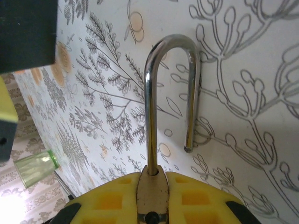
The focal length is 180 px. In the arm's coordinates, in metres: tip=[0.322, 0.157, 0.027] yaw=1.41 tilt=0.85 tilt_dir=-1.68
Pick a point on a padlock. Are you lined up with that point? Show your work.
Padlock: at (152, 196)
Spot straight below the gripper: (175, 165)
Gap right in the image ≈ 0.016 m (measured parallel to the ground, though from here the point appears left of the landing spot)
Gap up in the image ≈ 0.015 m (measured parallel to the ground, though from here the point appears below the landing spot)
Image right, in the arm's axes = (cos(yaw), sin(yaw)) = (cos(1.41), sin(1.41)) = (0.160, 0.987)
Image up, in the arm's axes = (-sin(yaw), cos(yaw)) = (-0.987, 0.160)
Move = gap right × image right + gap up × image up = 0.016 × (0.160, 0.987) + 0.015 × (-0.987, 0.160) = (-0.012, 0.018) m
New position = tip + move = (0.322, 0.157) + (-0.012, 0.018) = (0.310, 0.175) m
Length of the move = √((-0.012)² + 0.018²) = 0.022 m
Lined up (within 0.02 m)? 0.022 ≥ 0.02, so no
